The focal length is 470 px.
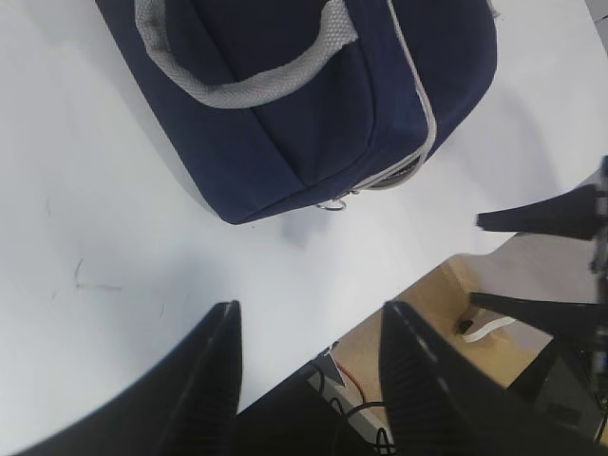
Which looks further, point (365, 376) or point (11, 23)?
point (365, 376)

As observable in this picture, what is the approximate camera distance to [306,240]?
0.42m

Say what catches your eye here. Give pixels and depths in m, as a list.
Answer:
- bag (304, 104): 0.224 m

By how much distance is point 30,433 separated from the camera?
1.011ft

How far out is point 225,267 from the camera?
38.6 centimetres

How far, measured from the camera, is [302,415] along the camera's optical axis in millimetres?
818

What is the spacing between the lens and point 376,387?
1300mm

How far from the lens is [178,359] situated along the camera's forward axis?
0.287 feet

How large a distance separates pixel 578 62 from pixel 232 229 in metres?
0.58

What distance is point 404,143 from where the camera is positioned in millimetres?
219

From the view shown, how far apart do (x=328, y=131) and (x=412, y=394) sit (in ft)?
0.48

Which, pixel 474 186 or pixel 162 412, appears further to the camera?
pixel 474 186

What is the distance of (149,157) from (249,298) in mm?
141

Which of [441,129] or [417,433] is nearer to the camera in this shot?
[417,433]

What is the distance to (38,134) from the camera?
1.107ft

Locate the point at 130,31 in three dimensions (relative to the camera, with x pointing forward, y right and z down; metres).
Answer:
(0.341, -0.126, -0.131)

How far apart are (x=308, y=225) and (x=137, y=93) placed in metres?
0.18

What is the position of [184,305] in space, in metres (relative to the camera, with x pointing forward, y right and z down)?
(0.367, -0.093, 0.073)
